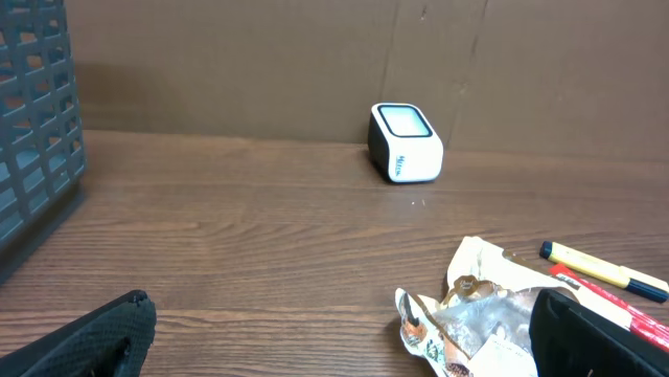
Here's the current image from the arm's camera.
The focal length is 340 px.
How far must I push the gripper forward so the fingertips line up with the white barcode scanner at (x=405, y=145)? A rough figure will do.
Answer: 0.39 m
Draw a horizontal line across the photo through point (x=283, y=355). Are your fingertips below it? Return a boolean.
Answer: false
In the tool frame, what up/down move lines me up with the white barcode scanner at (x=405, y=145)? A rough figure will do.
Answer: down by 0.08 m
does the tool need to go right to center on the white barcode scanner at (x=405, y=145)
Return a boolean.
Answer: true
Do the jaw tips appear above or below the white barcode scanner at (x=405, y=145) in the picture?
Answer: below
